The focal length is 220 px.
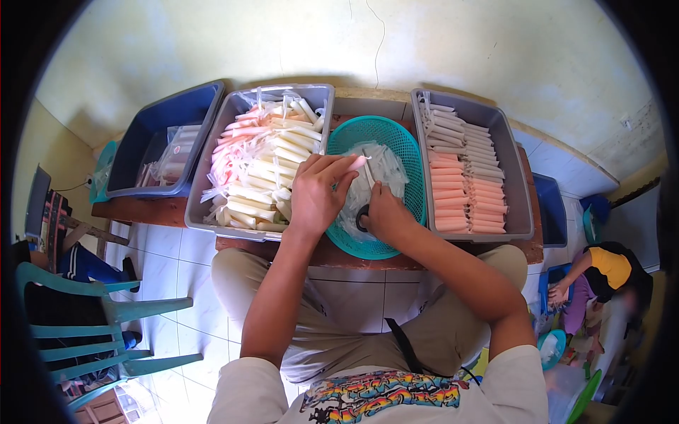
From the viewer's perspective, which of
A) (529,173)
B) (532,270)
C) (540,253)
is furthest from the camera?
(532,270)

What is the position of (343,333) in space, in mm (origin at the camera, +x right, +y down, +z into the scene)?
(1, 263, 454)

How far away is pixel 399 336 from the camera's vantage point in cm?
47.5

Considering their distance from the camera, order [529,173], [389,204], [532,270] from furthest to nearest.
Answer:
[532,270]
[529,173]
[389,204]

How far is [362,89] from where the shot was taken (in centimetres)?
55.4

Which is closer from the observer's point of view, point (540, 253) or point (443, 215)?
point (443, 215)

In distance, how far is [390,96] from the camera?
1.798 ft

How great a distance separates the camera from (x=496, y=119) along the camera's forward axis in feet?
1.588

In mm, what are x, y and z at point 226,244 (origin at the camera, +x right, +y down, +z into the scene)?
(-298, 62, 498)

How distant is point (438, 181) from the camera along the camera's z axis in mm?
487

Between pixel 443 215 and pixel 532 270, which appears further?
pixel 532 270

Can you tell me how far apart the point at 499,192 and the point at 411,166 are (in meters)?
0.278

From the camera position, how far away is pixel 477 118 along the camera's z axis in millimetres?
506

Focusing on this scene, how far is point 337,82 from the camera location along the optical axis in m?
0.539

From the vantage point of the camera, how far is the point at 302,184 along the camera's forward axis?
0.307m

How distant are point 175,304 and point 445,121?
1.105 metres

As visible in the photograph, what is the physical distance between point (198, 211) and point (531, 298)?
4.617 feet

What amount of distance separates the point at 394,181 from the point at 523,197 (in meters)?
0.355

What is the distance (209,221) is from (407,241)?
42.1cm

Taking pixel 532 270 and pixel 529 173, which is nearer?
pixel 529 173

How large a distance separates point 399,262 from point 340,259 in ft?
0.458

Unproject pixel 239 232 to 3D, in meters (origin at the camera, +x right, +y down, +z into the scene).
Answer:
(-0.195, 0.022, 0.378)

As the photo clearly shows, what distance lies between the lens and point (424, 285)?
726 millimetres
